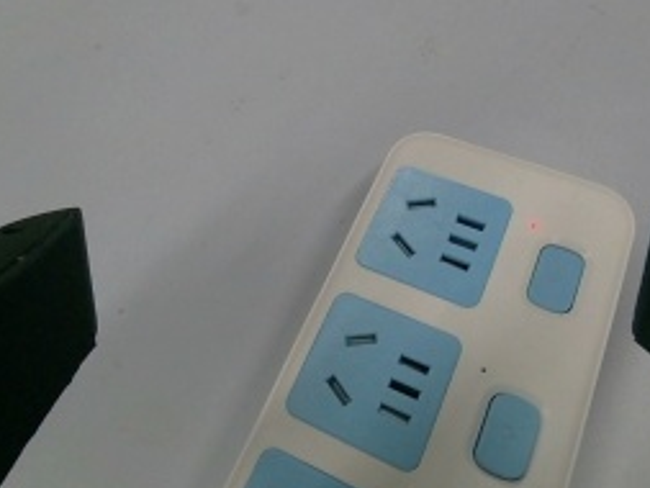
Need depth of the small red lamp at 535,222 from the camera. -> The range from the camera to the small red lamp at 535,222 is 151 mm.
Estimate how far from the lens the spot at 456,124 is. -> Looking through the camera, the spot at 456,124 is about 197 mm away.
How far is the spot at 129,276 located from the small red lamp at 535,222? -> Going straight from the spot at 129,276 to the small red lamp at 535,222 covers 129 mm.
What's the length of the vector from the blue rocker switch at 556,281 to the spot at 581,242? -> distance from the blue rocker switch at 556,281 to the spot at 581,242 is roughly 14 mm
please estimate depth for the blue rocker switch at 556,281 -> The depth of the blue rocker switch at 556,281 is 144 mm.
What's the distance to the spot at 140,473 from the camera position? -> In camera coordinates, the spot at 140,473 has a depth of 161 mm.
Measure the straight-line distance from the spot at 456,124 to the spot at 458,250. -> Taking depth into account, the spot at 456,124 and the spot at 458,250 are 66 mm apart.
